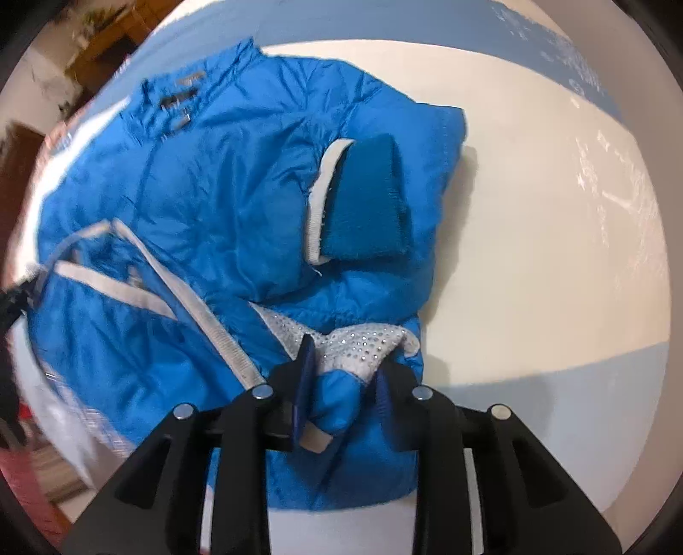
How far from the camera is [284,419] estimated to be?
0.221 ft

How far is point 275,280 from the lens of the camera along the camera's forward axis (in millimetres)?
128

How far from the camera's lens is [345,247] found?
0.408 feet

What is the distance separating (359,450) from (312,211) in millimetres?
115

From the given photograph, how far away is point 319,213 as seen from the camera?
13.0cm

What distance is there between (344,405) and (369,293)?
0.056m

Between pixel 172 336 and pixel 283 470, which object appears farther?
pixel 172 336

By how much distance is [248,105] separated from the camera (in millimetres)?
166

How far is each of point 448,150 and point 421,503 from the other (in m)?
0.151

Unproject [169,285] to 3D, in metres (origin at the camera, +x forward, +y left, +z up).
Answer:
(0.116, 0.088, -0.001)

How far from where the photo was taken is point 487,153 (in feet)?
0.464

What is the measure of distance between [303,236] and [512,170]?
0.475ft

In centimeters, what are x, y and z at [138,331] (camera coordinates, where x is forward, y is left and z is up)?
(12.5, 12.3, -3.0)

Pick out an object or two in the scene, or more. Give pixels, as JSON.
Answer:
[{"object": "knitted blue cuff", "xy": [363, 205]}]

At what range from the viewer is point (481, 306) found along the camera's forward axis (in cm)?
13.5

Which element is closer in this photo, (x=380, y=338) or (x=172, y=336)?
(x=380, y=338)

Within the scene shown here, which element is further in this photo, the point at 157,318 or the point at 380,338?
the point at 157,318

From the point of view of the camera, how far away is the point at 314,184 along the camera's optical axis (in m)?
0.135
